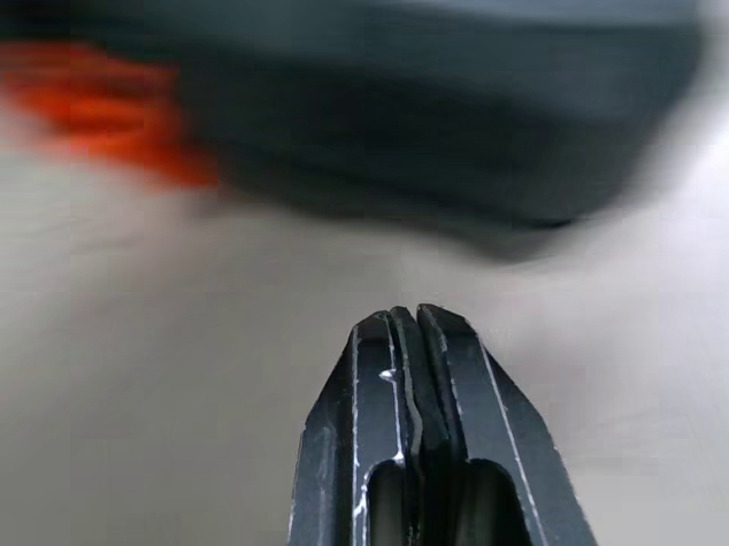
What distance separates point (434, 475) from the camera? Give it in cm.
around 6.1 cm
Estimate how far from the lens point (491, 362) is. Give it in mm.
around 70 mm
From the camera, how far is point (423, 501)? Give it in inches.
around 2.5 in
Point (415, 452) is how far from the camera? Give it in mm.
around 61 mm
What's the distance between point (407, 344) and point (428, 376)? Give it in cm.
around 0.8 cm
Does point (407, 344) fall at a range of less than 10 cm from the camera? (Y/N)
Y
